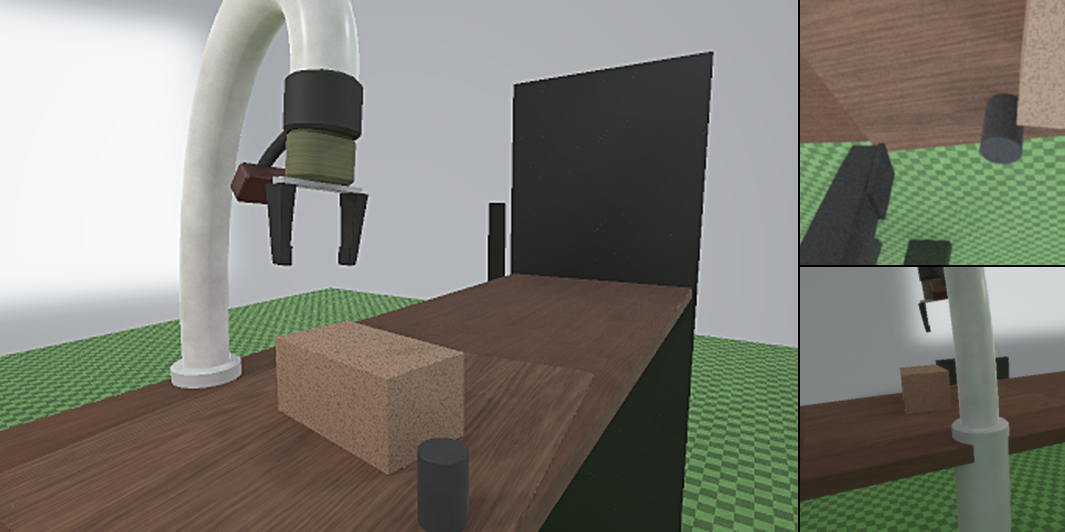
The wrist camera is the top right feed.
The cylinder @ [1002, 130] sits 12 inches from the camera.
Comparing how far the surface at [995, 5] and the surface at [1051, 177] are from the camera, the farther is the surface at [1051, 177].
The segment joining the cylinder @ [1002, 130] and the surface at [967, 38] has a length of 3 inches.
The surface at [1043, 97] appears at a camera distance of 8 inches.
